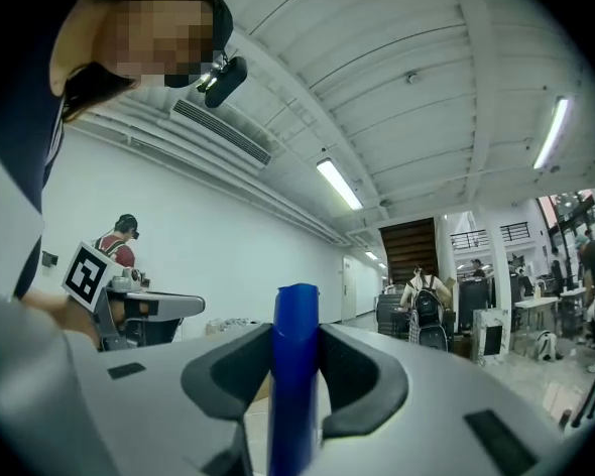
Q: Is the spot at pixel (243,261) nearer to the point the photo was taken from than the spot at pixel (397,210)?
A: Yes
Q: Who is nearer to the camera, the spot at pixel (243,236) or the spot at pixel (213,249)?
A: spot at pixel (213,249)
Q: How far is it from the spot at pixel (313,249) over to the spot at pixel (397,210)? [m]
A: 2.20
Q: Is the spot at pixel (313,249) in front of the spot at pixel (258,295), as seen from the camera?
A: No
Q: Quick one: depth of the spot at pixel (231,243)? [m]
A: 2.26
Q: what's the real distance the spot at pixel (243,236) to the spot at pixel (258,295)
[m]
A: 1.03
